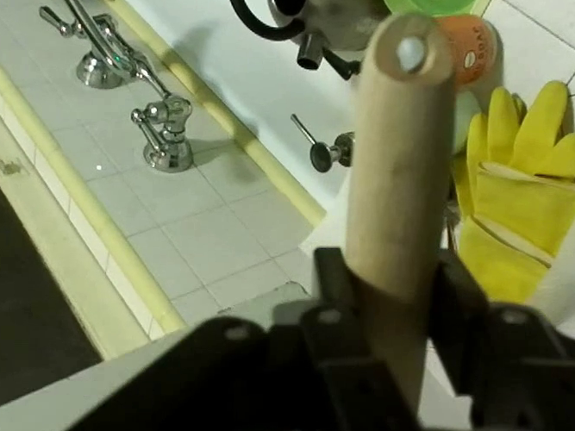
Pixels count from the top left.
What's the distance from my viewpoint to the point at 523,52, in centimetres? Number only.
60.1

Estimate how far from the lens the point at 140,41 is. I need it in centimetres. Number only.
106.2

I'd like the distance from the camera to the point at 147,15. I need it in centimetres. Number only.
110.2

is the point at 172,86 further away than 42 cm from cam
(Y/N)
Y

